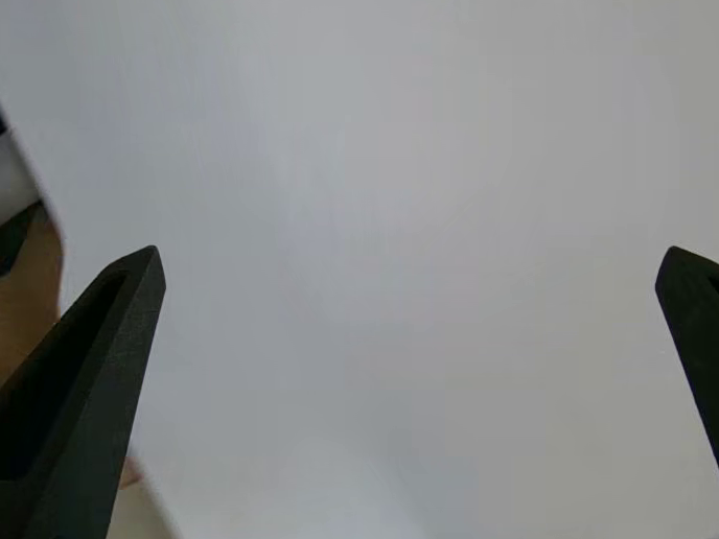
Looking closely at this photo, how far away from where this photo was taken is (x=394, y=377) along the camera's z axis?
0.489 meters

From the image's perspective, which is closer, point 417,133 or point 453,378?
point 417,133

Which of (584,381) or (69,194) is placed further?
(584,381)

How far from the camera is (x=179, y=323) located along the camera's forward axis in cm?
43.8

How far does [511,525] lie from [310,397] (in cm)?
22.0

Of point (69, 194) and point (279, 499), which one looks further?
point (279, 499)

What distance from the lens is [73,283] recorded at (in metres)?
0.412

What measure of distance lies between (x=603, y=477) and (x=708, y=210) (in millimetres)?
235

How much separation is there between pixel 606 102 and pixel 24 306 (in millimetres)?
403

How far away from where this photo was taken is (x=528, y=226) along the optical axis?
18.92 inches

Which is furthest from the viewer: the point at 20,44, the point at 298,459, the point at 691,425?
the point at 691,425

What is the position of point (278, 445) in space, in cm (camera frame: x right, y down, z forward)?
(-5.9, 12.8, 48.2)

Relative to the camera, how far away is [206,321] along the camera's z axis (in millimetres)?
442

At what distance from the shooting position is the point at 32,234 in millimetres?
398

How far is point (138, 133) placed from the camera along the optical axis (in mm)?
398

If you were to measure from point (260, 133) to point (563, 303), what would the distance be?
0.256 m

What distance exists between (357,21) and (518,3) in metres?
0.105

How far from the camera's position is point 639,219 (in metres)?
0.503

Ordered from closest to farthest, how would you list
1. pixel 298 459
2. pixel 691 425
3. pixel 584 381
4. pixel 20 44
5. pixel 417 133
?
pixel 20 44 → pixel 417 133 → pixel 298 459 → pixel 584 381 → pixel 691 425

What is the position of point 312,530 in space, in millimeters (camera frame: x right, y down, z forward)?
(-36, 201, 511)

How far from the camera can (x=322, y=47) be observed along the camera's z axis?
411 millimetres

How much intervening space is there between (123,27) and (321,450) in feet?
1.015

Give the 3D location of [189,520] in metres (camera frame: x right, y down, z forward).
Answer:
(-0.124, 0.184, 0.481)
